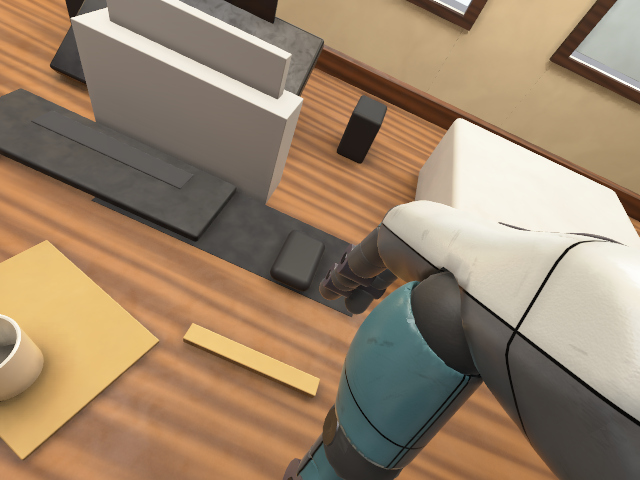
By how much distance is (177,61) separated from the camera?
621 mm

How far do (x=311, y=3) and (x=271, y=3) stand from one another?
85.69 inches

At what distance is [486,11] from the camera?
2.31 meters

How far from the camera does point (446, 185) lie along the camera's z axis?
75.4cm

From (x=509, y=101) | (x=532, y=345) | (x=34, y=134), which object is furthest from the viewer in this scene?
(x=509, y=101)

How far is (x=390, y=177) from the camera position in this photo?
1.03 metres

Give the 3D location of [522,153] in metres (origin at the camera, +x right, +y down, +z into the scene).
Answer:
(0.562, -0.240, 0.902)

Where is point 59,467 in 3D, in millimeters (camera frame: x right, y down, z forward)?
(-331, 289, 413)

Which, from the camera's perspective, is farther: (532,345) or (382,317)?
(382,317)

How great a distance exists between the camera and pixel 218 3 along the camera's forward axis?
85.4cm

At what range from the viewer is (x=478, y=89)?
2.66 metres

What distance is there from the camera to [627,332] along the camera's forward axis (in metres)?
0.06

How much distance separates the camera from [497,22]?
2335 mm

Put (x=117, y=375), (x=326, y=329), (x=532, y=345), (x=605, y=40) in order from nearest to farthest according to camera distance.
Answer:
(x=532, y=345)
(x=117, y=375)
(x=326, y=329)
(x=605, y=40)

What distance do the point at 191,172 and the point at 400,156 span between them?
0.70 metres

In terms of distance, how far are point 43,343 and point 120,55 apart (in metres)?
0.53

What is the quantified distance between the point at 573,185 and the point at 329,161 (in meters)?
0.67

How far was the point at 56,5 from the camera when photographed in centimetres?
104.5

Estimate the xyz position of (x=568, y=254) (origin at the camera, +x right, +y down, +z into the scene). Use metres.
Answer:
(0.054, 0.003, 0.071)

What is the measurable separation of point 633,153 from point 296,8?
299.2 cm

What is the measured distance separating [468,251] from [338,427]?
73 mm

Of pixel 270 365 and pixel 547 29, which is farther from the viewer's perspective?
pixel 547 29

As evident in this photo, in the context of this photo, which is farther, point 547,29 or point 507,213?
point 547,29
